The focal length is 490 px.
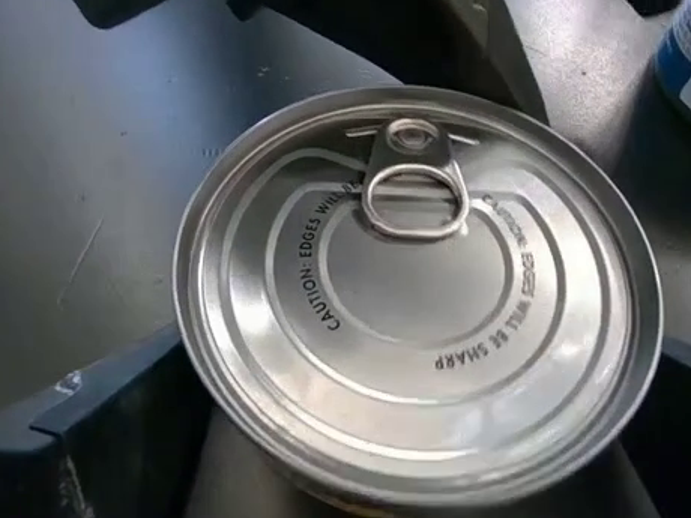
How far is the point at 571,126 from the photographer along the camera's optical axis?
0.459 ft

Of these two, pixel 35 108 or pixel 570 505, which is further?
pixel 35 108

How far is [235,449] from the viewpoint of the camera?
0.099m

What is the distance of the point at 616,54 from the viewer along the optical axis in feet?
0.523

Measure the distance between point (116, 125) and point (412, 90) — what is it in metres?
0.092

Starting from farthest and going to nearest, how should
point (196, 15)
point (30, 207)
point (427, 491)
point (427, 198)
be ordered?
point (196, 15), point (30, 207), point (427, 198), point (427, 491)

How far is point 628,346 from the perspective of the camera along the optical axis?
2.95 inches

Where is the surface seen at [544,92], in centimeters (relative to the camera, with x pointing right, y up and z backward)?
(6.2, 5.2, -14.9)

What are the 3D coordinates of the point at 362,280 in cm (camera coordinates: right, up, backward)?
(0.3, -0.4, -8.3)

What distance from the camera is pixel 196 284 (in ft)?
0.265

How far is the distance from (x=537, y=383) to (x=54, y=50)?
6.97 inches

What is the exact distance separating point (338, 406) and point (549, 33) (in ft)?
0.511

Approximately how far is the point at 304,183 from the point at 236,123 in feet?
0.205

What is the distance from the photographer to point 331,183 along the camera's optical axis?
9.2 centimetres

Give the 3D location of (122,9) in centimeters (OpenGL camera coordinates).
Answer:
(-4.3, 4.8, -9.4)

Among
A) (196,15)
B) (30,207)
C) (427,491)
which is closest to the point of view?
(427,491)

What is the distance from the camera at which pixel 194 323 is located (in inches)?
3.06

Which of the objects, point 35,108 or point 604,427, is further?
point 35,108

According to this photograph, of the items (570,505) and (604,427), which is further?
(570,505)

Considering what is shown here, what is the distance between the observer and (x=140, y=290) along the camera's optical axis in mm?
113

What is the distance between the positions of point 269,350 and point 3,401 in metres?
0.064

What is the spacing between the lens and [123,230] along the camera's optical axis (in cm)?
12.2

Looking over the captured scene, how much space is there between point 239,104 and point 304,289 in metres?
0.087
